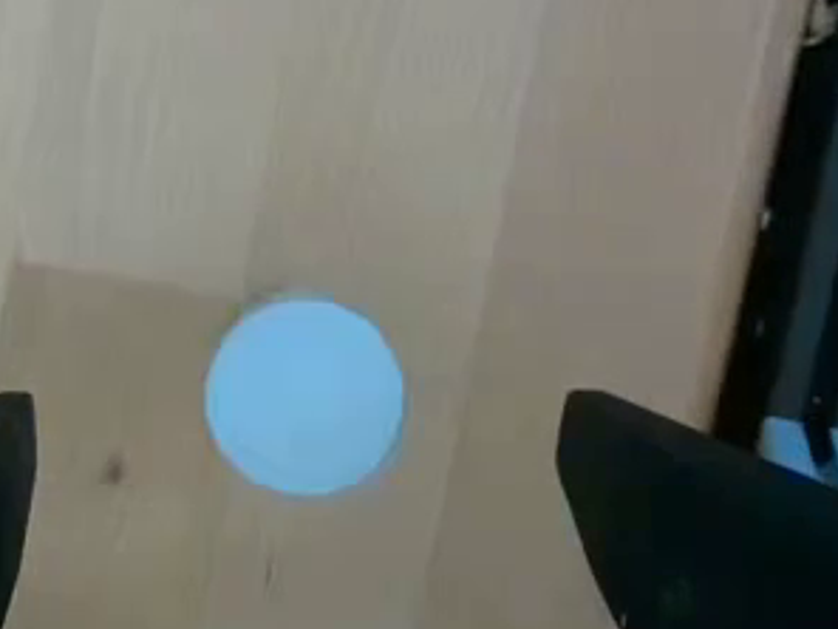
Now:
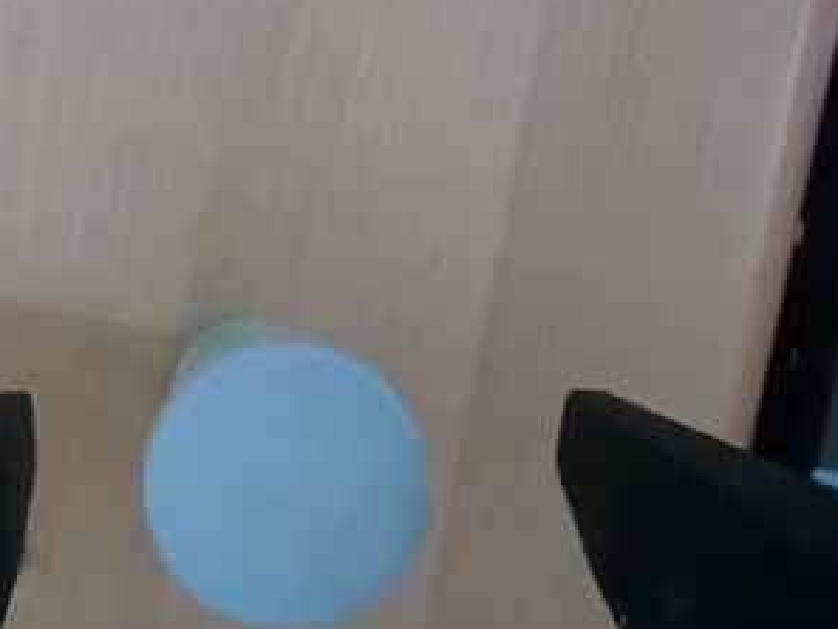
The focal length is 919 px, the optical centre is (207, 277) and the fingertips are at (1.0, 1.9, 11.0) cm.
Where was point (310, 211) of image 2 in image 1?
[345, 196]
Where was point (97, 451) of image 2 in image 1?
[172, 391]
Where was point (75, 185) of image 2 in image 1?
[159, 181]
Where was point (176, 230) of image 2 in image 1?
[237, 216]
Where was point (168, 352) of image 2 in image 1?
[228, 314]
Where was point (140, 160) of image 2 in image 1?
[209, 158]
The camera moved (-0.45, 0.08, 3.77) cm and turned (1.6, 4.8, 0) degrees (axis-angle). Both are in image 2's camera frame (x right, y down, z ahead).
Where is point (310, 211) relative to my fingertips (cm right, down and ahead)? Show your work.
In image 1: (345, 196)
Lens distortion: small
Corrected for the turn = (345, 196) rotated by (-1.6, -4.8, 0) degrees = (267, 222)
Parallax in x = 267 - 310 = -43 px
Pixels from centre = 267 - 207 = 60 px
Depth = (focal length × move right - pixels from centre × move ahead) / parallax = (919 × (-0.45) - 60 × 3.77) / (-43) = (-413.55 - 226.2) / (-43) = -639.75 / (-43) = 14.9 cm
Right of the camera = (x - centre x) × depth / focal length = (310 - 207) × 14.9 / 919 = 1.7 cm
Down from the camera = (y - centre y) × depth / focal length = (211 - 277) × 14.9 / 919 = -1.1 cm
From the fingertips = (right, down, depth) - fingertips = (1.7, -1.1, 14.9) - (1.0, 1.9, 11.0) = (0.7, -3.0, 3.9) cm
Would the fingertips close on that exact spot? no
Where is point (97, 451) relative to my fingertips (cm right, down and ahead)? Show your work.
In image 1: (172, 391)
Lens distortion: small
Corrected for the turn = (172, 391) rotated by (-1.6, -4.8, 0) degrees = (94, 418)
Parallax in y = 418 - 451 = -33 px
Pixels from centre = 418 - 277 = 141 px
Depth = (focal length × move down - pixels from centre × move ahead) / parallax = (919 × 0.08 - 141 × 3.77) / (-33) = (73.52 - 531.57) / (-33) = -458.05 / (-33) = 13.9 cm
Right of the camera = (x - centre x) × depth / focal length = (97 - 207) × 13.9 / 919 = -1.7 cm
Down from the camera = (y - centre y) × depth / focal length = (451 - 277) × 13.9 / 919 = 2.6 cm
From the fingertips = (right, down, depth) - fingertips = (-1.7, 2.6, 13.9) - (1.0, 1.9, 11.0) = (-2.7, 0.7, 2.9) cm
Would the fingertips close on that exact spot? no
